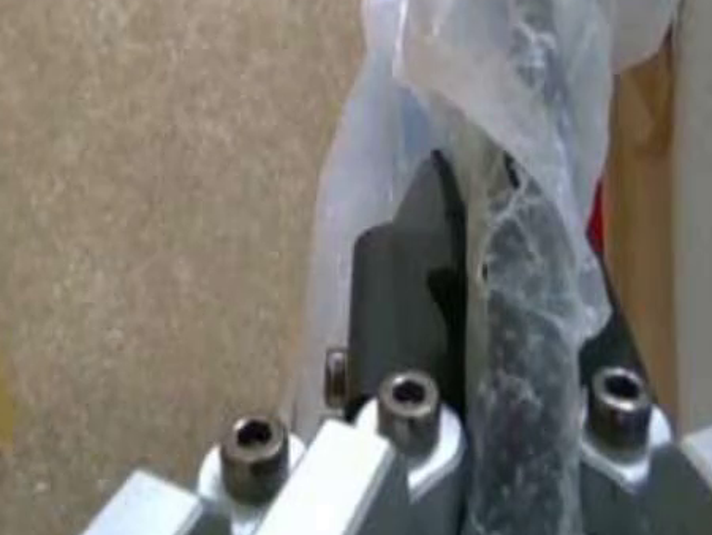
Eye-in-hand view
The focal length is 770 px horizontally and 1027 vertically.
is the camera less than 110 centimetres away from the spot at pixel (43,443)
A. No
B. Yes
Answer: B
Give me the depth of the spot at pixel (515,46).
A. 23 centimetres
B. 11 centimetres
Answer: B
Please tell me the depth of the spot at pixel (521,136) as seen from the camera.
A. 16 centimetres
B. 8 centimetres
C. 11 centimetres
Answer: C
